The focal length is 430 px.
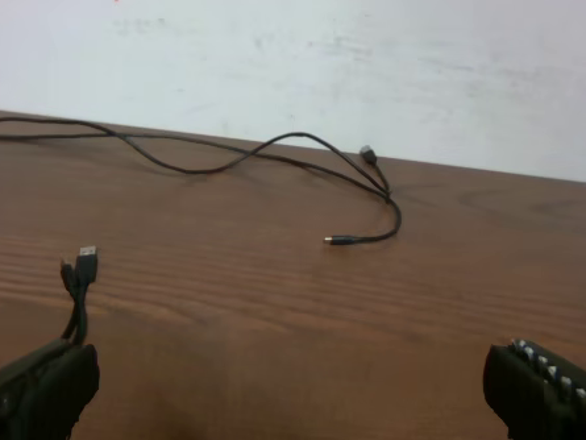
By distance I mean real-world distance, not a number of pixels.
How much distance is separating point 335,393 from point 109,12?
1.681 ft

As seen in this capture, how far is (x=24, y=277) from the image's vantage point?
0.329 metres

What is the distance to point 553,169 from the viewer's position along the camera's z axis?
2.092 ft

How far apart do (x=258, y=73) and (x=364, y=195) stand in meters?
0.215

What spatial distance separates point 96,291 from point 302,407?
0.177 m

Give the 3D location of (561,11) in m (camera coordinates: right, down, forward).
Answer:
(0.335, -0.260, 0.523)

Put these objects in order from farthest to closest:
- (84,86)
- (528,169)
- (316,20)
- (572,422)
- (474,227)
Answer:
(528,169)
(84,86)
(316,20)
(474,227)
(572,422)

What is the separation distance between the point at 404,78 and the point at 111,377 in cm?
49.0

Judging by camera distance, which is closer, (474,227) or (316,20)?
(474,227)

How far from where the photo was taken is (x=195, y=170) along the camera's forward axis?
0.512 metres

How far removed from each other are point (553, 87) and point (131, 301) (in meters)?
0.589

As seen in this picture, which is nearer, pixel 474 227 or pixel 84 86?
pixel 474 227

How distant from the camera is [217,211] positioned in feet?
1.457

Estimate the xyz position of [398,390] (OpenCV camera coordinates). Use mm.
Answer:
(71, 115, 290)

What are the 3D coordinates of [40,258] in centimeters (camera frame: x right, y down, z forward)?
(-20.7, 3.2, 34.8)

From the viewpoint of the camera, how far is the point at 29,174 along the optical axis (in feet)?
1.492

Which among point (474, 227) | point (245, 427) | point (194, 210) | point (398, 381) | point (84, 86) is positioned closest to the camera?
point (245, 427)

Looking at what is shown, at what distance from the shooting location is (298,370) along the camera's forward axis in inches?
11.51

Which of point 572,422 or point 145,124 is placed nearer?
point 572,422

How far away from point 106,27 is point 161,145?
16.2 centimetres

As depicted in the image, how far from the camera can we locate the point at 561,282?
1.381 ft

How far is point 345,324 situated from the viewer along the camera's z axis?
1.096 feet

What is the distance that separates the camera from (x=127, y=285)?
1.108 ft
